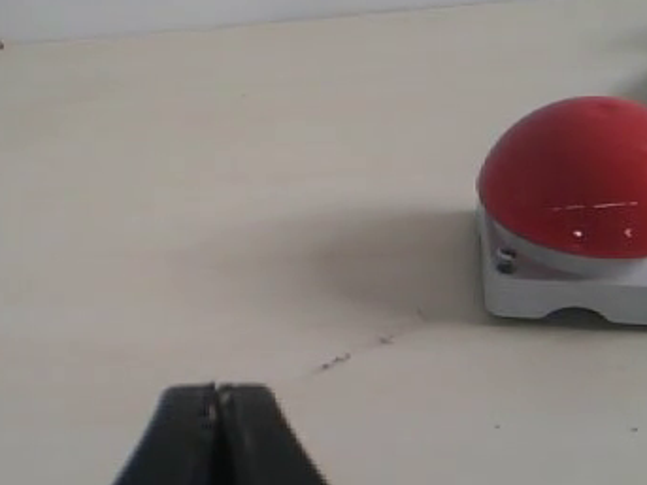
> Kindly provide the distance between the small dark scratch at (359, 351) and the red button at (597, 180).
4.5 inches.
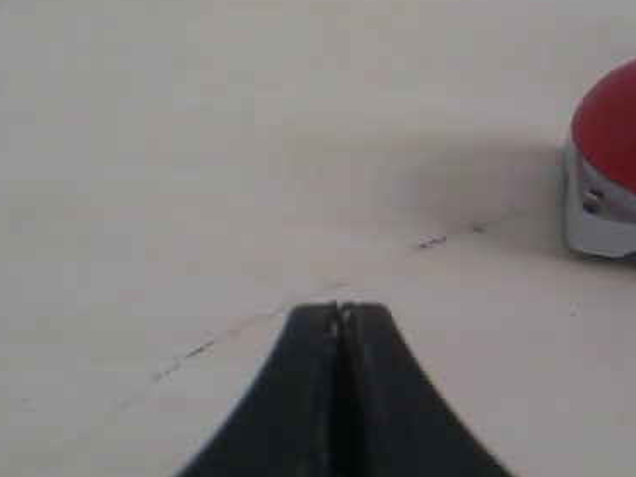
> Kindly provide the distance between the point at (512, 344) and the point at (26, 240).
8.7 inches.
